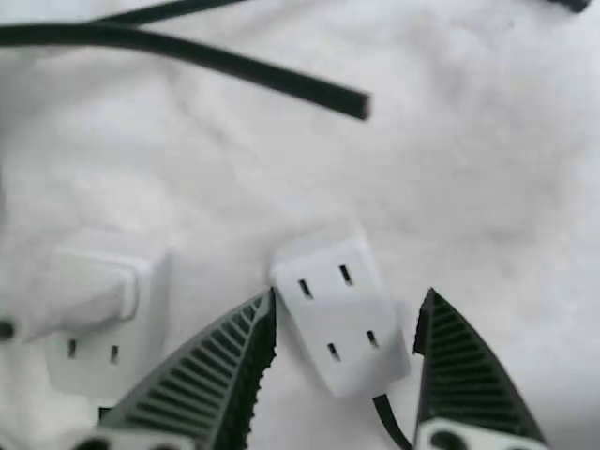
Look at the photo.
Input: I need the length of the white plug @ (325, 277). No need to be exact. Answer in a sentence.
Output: My estimate is 5 centimeters.
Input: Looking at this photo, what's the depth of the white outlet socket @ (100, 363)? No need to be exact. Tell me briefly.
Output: Close to 12 centimeters.
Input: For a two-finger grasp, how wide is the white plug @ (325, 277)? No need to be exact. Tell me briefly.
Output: Somewhere near 3 centimeters.
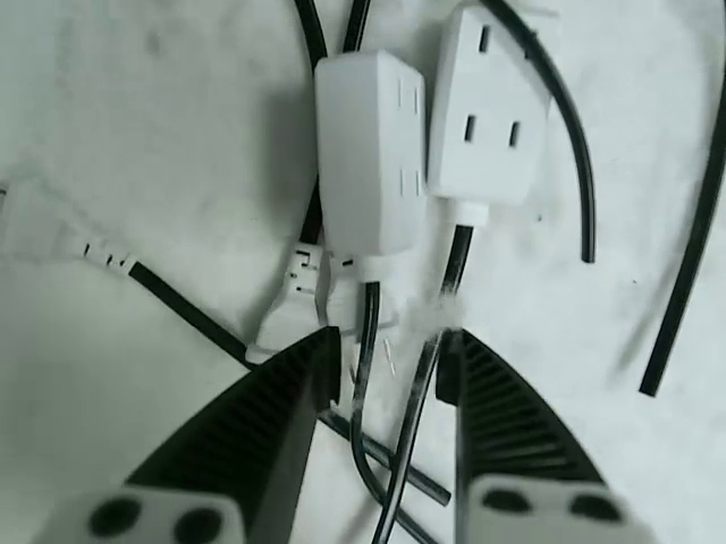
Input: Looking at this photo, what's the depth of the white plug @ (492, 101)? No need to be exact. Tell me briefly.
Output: Close to 13 centimeters.
